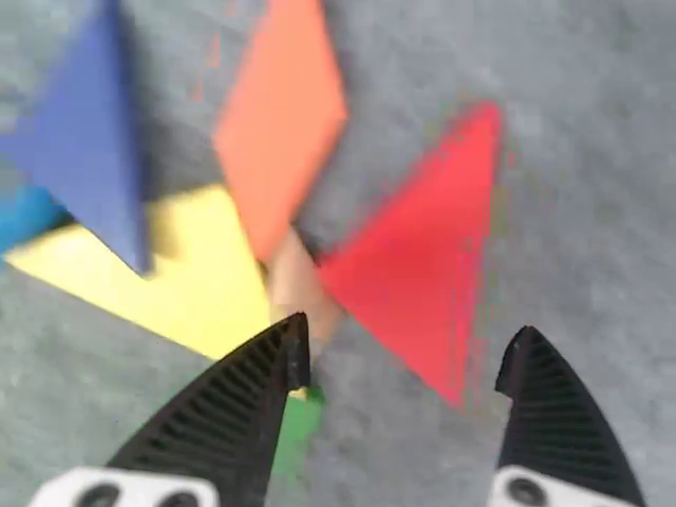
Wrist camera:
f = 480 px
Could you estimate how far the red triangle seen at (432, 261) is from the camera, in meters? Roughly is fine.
Looks like 0.15 meters.
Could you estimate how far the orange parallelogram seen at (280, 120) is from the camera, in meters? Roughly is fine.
Looks like 0.13 meters.
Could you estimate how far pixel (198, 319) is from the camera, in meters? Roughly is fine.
Looks like 0.14 meters.
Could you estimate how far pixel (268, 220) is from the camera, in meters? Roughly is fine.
Looks like 0.14 meters.
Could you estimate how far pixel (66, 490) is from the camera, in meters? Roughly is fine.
Looks like 0.07 meters.
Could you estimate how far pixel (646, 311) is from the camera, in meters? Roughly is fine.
Looks like 0.16 meters.
